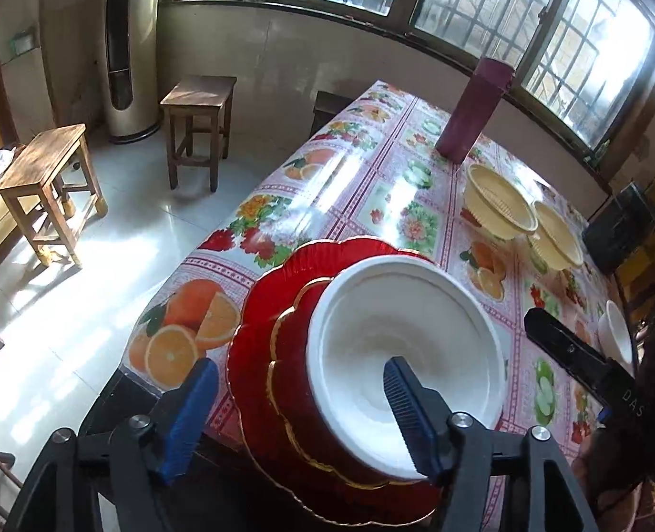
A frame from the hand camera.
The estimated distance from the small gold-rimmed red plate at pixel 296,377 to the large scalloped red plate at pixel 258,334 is 1.4 inches.
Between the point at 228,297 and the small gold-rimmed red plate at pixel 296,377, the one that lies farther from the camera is the point at 228,297.
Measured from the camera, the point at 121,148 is 52.6 inches away.
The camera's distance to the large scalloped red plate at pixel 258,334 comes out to 6.7 inches.
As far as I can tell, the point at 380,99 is 22.1 inches from the camera.
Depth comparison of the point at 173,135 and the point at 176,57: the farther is the point at 176,57.
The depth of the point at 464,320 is 8.2 inches.
